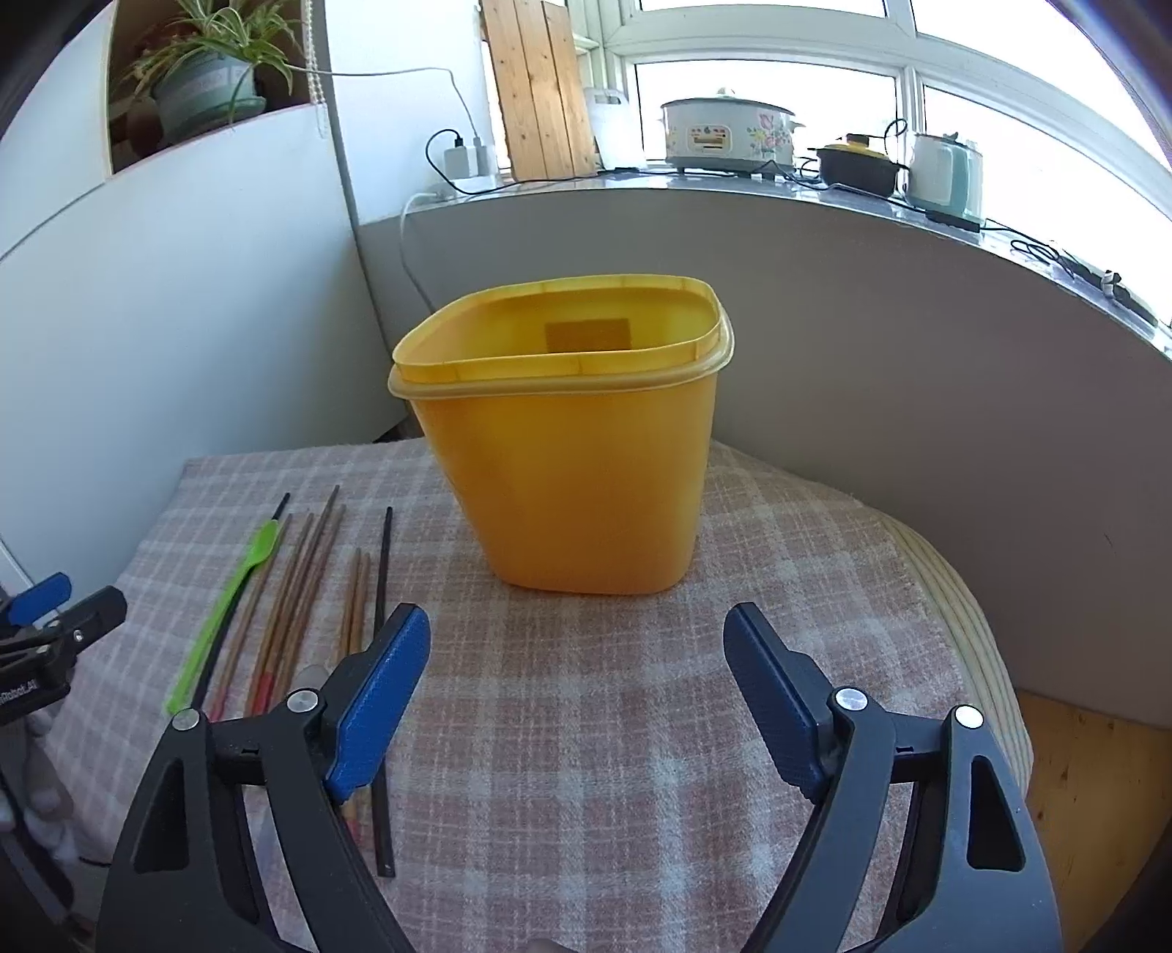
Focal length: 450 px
Q: The green spoon near 262,544 — depth? (Unit: meters) Leave out the unit.
A: 0.290
Q: Longest visible extent of the yellow container near 563,402? (Unit: meters) Leave out the unit.
A: 0.169
Q: Tell me if the yellow container near 563,402 would slide into a 0.3 m opening without touching the sides.
A: yes
Q: Distance of the yellow container near 563,402 from the lens? (Unit: meters) Leave out the unit.
A: 0.151
Q: How far from the green spoon near 262,544 is the yellow container near 563,402? (Unit: meters) Leave out the unit.
A: 0.290
